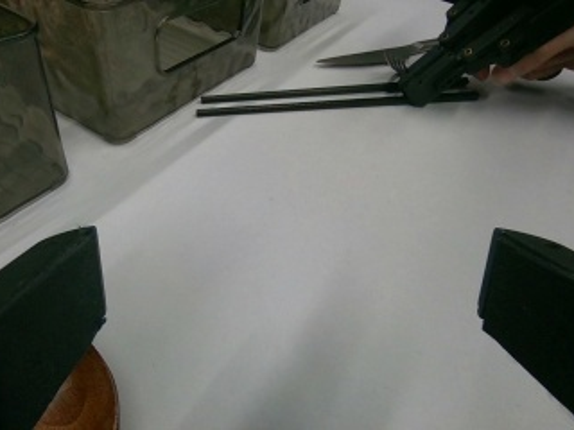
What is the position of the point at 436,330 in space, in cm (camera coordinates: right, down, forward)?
(6.7, 5.2, 18.1)

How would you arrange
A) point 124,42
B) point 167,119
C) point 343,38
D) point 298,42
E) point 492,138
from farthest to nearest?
point 343,38
point 298,42
point 492,138
point 167,119
point 124,42

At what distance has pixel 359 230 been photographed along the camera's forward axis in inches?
8.42

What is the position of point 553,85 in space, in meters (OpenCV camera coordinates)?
(0.255, -0.125, 0.394)

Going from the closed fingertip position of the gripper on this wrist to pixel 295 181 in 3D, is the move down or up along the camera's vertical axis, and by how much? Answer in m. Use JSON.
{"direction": "up", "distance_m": 0.027}

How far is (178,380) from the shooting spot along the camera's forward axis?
14.2 cm

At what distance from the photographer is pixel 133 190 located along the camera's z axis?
0.20m

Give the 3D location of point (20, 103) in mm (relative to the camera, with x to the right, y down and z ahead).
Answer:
(-109, -46, 151)

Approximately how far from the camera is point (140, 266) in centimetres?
17.0

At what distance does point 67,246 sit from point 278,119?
216 millimetres

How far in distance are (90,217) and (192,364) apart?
0.292 ft

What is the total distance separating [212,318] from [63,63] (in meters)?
0.16

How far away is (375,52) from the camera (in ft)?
1.16

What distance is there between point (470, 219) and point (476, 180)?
0.04m

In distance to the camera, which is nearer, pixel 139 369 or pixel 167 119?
pixel 139 369

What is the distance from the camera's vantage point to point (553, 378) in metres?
0.08

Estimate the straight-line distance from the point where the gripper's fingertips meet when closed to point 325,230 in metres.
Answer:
0.10

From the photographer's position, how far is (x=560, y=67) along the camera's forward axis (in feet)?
1.07

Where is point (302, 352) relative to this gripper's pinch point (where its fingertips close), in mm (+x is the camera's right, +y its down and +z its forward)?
(5, 49, 46)

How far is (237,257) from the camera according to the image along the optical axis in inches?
7.29

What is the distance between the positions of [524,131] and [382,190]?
0.533ft

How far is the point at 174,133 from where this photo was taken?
0.781 ft

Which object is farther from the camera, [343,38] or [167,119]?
[343,38]

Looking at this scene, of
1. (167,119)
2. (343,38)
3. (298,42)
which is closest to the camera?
(167,119)

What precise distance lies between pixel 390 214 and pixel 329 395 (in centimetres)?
11.2

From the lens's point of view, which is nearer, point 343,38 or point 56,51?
point 56,51

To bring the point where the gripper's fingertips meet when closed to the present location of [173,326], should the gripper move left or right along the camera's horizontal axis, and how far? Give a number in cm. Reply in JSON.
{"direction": "left", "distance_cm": 4.7}
